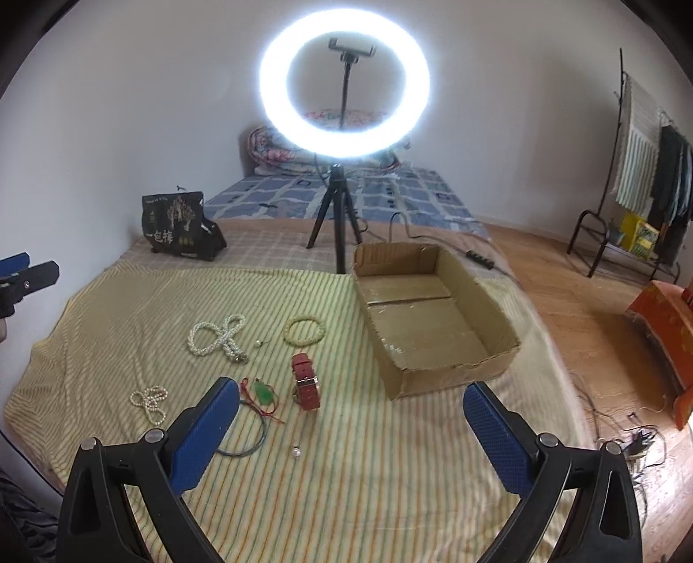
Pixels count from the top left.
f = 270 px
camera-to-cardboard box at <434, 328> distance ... 378 mm.
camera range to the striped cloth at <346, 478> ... 208 mm.
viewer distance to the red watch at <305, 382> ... 247 mm.
